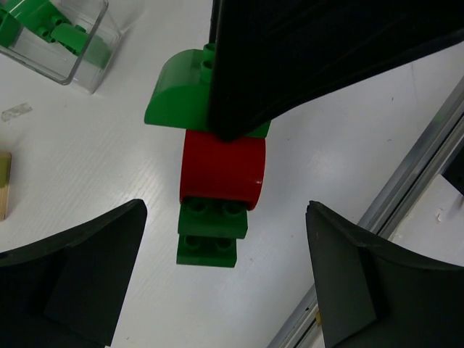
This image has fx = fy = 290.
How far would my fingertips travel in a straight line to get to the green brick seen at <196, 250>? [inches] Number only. 1.0
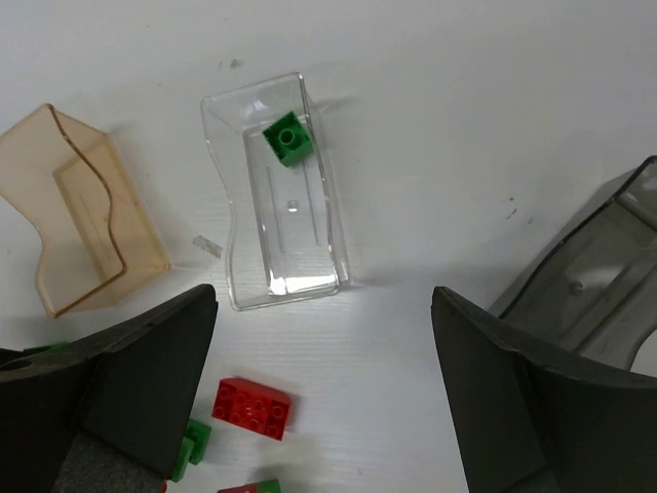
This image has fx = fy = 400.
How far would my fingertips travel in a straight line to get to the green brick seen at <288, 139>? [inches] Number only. 8.7
